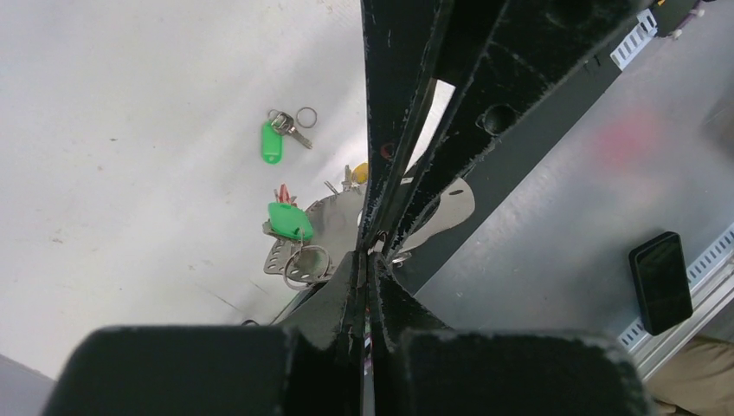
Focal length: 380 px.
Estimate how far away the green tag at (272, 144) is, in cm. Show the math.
Real size ≈ 4.1 cm
Endpoints: (272, 127), (272, 164)
Size in the image = 164 − 127 = 37 px
Depth = focal length × real size / size in the image = 380 × 4.1 / 37 = 42.1 cm
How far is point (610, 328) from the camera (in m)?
0.601
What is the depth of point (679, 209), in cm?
56.5
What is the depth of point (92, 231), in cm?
42.2
